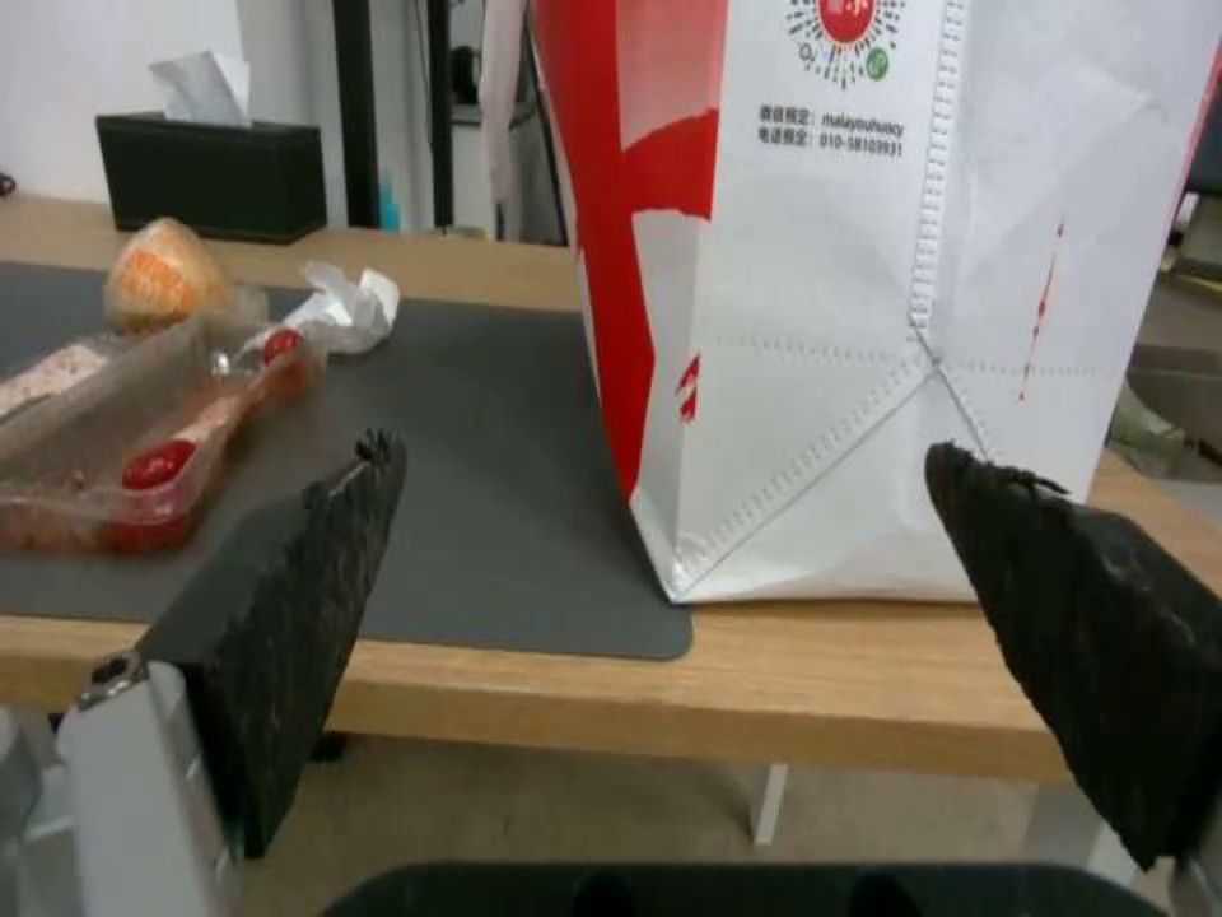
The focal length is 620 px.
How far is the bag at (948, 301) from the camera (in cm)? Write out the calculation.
Real size ≈ 26.2 cm
Edges: (582, 301), (1147, 301)
Apparent size = 1147 − 582 = 565 px
Distance = focal length × real size / apparent size = 620 × 26.2 / 565 = 28.8 cm
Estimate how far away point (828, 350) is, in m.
0.270
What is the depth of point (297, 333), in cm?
42.3
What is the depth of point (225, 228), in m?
0.722
